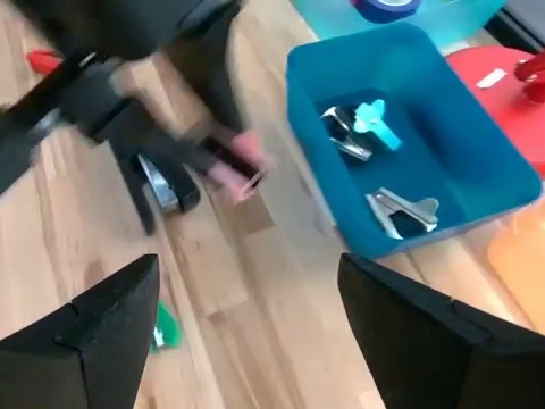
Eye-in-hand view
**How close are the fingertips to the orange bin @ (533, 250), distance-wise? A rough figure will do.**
Approx. 0.27 metres.

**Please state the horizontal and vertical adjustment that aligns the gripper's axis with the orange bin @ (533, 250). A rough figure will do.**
0.22 metres right, 0.07 metres down.

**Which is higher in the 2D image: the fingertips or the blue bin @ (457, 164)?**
The blue bin @ (457, 164).

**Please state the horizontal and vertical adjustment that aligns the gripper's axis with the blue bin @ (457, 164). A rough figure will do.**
0.19 metres right, 0.02 metres down.

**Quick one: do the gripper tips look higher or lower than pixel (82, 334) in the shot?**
Higher.

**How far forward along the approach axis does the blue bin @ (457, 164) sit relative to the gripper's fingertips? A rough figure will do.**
Approx. 0.21 metres.

